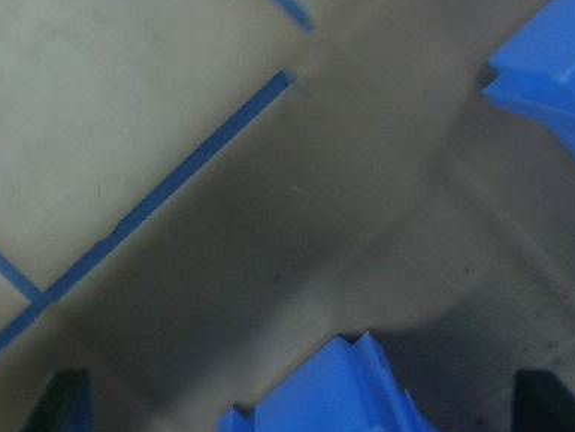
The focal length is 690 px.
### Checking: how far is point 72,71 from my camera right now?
Approximately 39.4 centimetres

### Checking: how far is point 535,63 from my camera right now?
Approximately 32.0 centimetres

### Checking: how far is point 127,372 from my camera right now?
Approximately 44.6 centimetres

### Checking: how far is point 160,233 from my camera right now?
Approximately 42.2 centimetres

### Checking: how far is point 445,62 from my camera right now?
Approximately 40.3 centimetres

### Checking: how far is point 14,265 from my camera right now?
Approximately 42.4 centimetres

